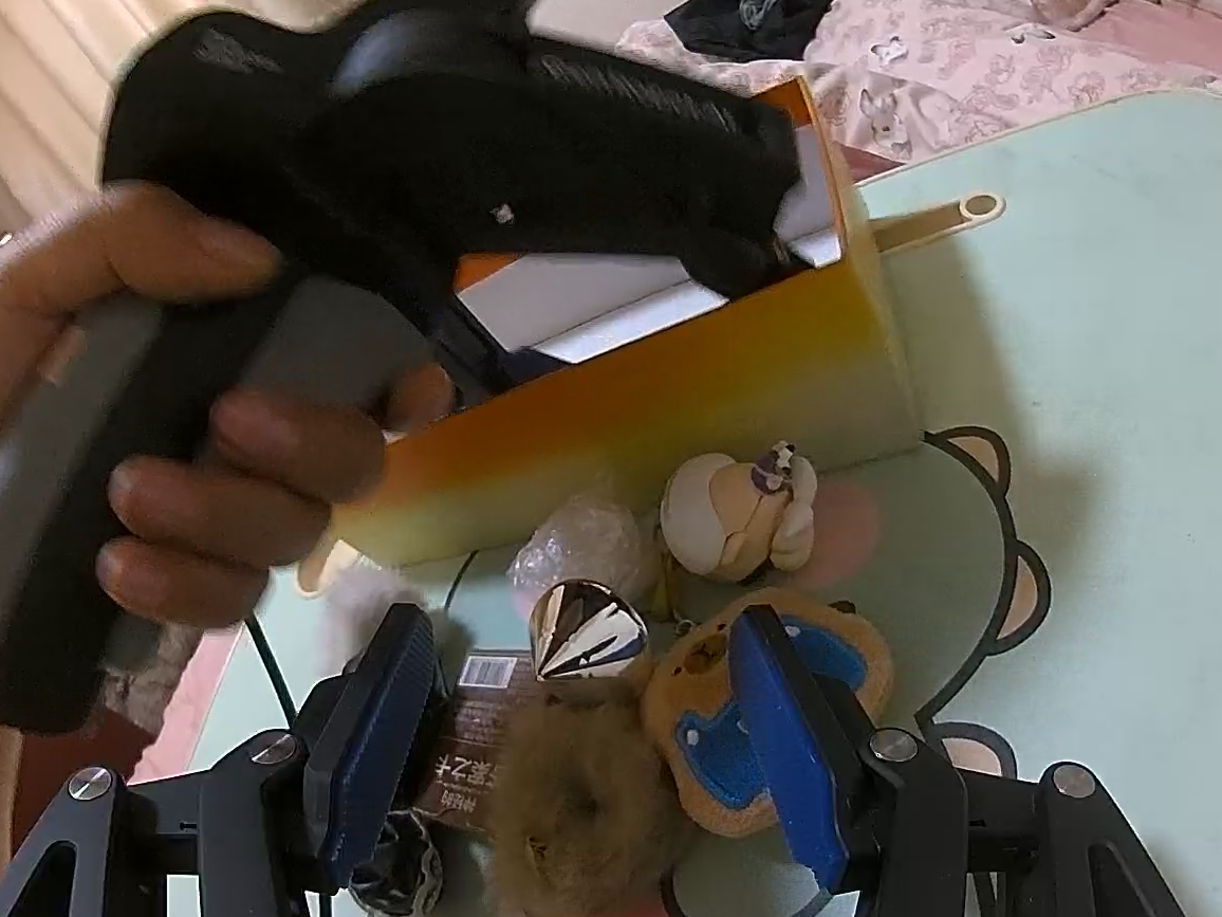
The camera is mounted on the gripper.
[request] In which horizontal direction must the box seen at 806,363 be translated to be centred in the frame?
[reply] left
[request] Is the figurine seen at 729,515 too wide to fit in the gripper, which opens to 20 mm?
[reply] yes
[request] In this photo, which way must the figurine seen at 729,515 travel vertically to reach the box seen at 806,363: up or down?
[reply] up
